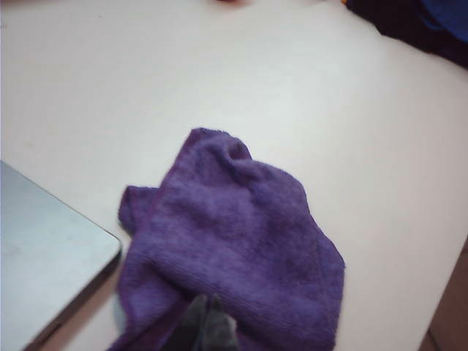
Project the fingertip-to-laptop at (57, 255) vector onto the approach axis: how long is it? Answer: 9.9 centimeters
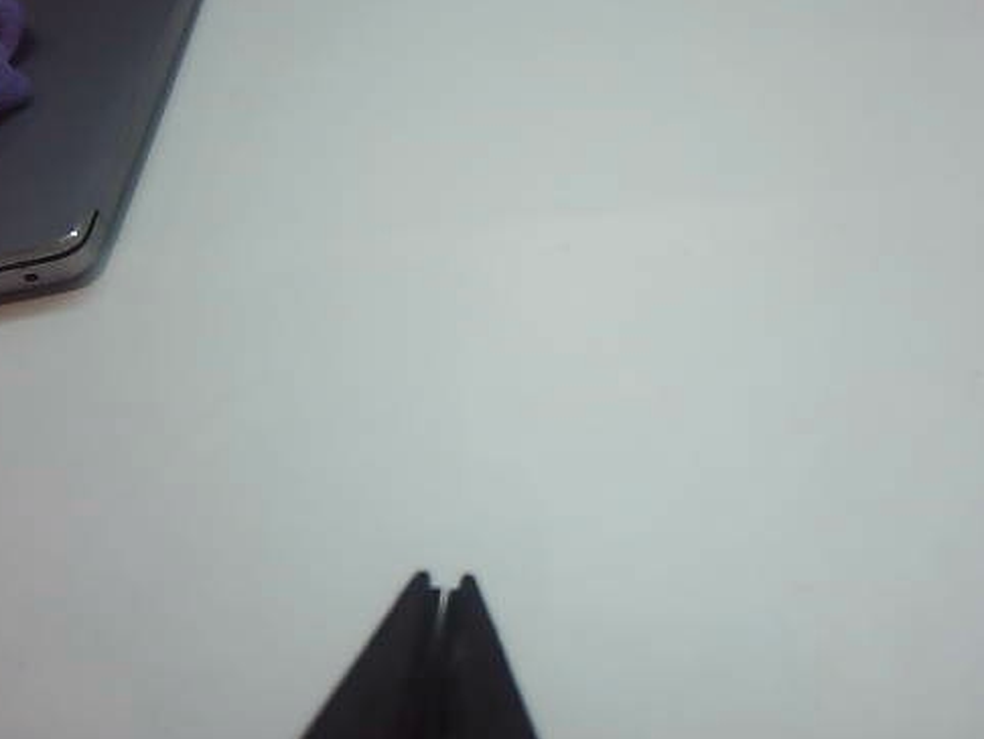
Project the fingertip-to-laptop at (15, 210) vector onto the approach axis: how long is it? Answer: 25.0 centimeters
